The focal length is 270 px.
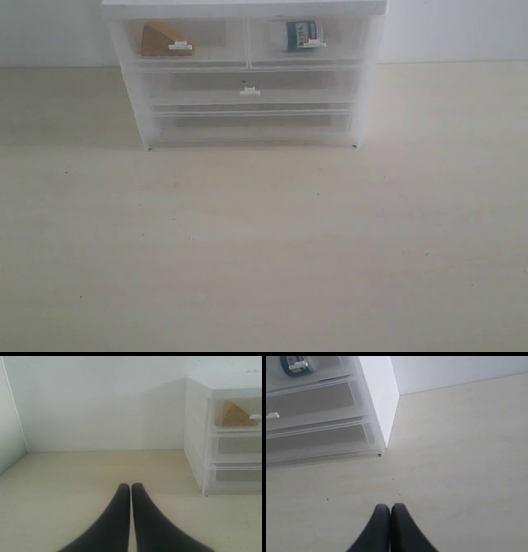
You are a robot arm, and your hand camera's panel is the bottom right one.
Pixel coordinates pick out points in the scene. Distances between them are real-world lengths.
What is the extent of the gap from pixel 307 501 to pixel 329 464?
0.10m

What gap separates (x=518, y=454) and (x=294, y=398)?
14.62 inches

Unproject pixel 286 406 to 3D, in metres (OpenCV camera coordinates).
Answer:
(-0.192, -0.083, 0.472)

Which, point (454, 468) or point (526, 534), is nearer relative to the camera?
point (526, 534)

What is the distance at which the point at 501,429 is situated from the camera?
47.5cm

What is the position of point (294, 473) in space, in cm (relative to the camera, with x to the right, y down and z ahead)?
(-19.2, 3.7, 50.8)

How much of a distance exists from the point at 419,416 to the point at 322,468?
0.23 metres

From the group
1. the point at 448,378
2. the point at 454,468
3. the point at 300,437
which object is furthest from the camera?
the point at 448,378

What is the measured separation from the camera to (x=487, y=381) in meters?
0.65

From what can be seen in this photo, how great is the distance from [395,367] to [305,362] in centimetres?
28.0

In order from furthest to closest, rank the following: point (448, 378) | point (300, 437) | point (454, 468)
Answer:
point (448, 378), point (300, 437), point (454, 468)

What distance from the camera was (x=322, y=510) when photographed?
40.7 cm

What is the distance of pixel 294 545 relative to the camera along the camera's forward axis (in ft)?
1.19

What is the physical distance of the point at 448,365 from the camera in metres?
0.64

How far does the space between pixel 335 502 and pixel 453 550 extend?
7.68 inches

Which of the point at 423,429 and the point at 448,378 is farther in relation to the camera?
the point at 448,378

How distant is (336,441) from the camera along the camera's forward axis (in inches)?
20.04

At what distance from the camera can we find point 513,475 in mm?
378

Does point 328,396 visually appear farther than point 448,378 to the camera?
No

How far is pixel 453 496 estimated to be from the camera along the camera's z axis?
37.1cm

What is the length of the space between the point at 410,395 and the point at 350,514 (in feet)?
1.28

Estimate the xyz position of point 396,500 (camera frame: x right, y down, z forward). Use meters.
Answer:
(0.000, 0.066, 0.388)

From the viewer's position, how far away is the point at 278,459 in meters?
0.55
